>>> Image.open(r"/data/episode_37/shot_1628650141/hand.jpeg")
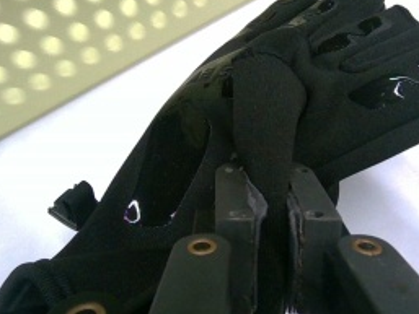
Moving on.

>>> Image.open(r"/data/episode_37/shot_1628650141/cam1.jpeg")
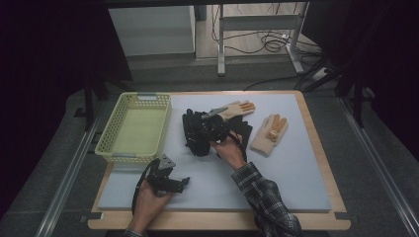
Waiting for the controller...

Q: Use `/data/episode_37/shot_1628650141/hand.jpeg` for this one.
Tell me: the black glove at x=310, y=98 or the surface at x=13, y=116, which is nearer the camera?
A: The black glove at x=310, y=98.
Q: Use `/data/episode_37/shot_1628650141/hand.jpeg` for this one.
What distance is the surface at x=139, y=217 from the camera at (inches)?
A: About 4.3 inches.
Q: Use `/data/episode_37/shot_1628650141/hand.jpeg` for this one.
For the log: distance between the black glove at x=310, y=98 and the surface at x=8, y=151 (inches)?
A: About 6.7 inches.
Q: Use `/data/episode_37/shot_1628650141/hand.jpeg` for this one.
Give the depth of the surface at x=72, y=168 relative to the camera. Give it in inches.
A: About 7.4 inches.
